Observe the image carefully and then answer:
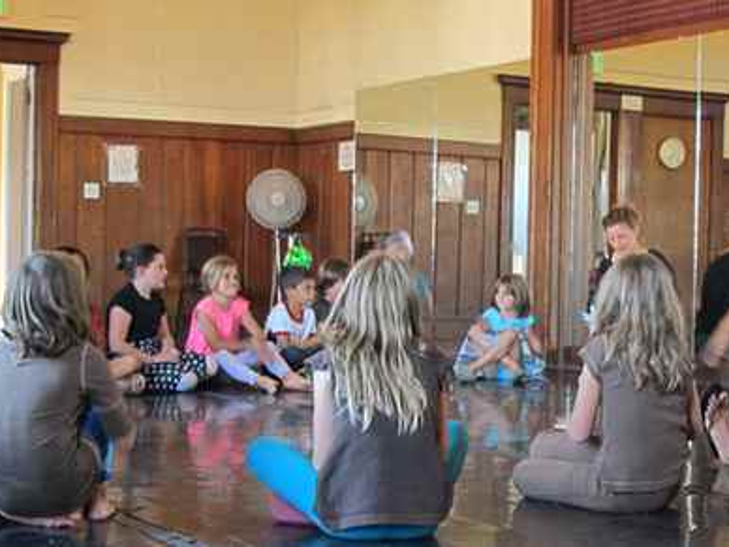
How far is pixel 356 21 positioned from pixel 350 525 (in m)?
9.47

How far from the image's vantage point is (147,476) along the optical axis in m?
5.13

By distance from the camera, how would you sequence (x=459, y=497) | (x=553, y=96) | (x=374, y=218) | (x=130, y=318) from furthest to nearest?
1. (x=374, y=218)
2. (x=553, y=96)
3. (x=130, y=318)
4. (x=459, y=497)

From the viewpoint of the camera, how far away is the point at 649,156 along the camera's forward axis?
365 inches

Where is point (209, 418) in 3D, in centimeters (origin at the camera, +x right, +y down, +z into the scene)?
(-69, 65, 679)

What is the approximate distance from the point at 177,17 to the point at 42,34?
127 centimetres

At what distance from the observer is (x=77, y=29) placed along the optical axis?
514 inches

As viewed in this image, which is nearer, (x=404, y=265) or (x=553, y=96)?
(x=404, y=265)

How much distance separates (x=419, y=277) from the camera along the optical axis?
13.9ft

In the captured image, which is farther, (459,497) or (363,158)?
(363,158)

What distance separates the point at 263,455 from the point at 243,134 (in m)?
9.72

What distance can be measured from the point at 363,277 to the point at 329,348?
0.20 meters

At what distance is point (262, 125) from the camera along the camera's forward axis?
1381 cm

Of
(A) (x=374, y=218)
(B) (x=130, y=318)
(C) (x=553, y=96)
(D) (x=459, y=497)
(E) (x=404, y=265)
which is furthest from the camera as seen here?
(A) (x=374, y=218)

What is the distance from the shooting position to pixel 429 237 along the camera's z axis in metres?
11.9

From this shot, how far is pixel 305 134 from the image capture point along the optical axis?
13.7 metres

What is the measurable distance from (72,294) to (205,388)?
411 centimetres

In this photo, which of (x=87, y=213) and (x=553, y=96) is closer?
(x=553, y=96)

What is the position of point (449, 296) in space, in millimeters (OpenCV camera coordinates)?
(670, 177, 11714)

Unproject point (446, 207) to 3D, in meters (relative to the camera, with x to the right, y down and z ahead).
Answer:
(0.64, -0.52, 11.72)

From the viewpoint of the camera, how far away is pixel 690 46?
8.87 metres

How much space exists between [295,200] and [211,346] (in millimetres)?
5219

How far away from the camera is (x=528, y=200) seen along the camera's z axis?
1022 cm
